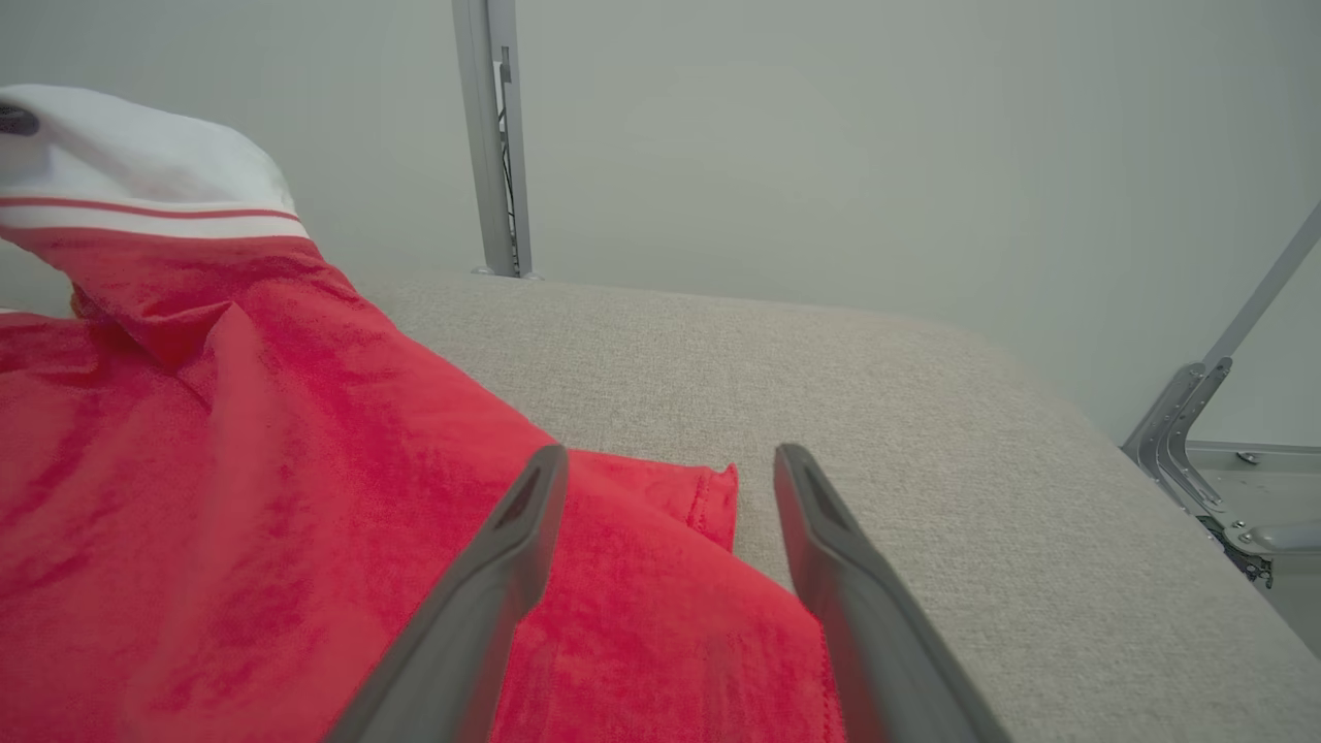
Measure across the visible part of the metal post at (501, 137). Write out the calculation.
Actual span ≈ 7.1 cm
Edge pixels: (468, 140), (523, 136)
Span in the image = sqrt((523 - 468)^2 + (140 - 136)^2) = 55 px
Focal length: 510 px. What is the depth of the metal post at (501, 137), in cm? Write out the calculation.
Distance = focal length * actual span / span in the image = 510 * 7.1 / 55 = 65.8 cm
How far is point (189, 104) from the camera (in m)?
0.60
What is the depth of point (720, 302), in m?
0.41
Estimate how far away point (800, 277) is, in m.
0.70
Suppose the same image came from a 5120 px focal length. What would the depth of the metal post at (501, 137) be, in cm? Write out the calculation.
Distance = focal length * actual span / span in the image = 5120 * 7.1 / 55 = 660.9 cm
